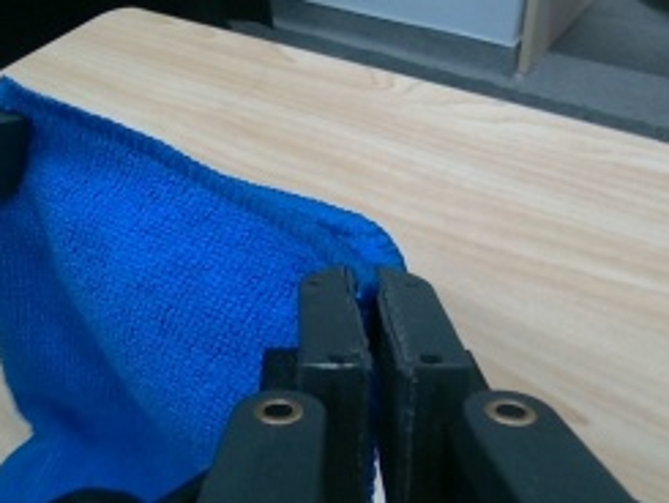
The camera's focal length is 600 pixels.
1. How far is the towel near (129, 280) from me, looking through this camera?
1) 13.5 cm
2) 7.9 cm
1
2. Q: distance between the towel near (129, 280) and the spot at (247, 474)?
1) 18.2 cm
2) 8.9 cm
2
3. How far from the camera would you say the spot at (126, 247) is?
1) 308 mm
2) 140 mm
2
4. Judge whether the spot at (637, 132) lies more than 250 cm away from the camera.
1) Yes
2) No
2
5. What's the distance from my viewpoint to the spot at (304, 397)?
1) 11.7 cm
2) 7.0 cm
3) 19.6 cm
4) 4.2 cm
2
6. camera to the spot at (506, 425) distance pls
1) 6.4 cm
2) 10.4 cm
1
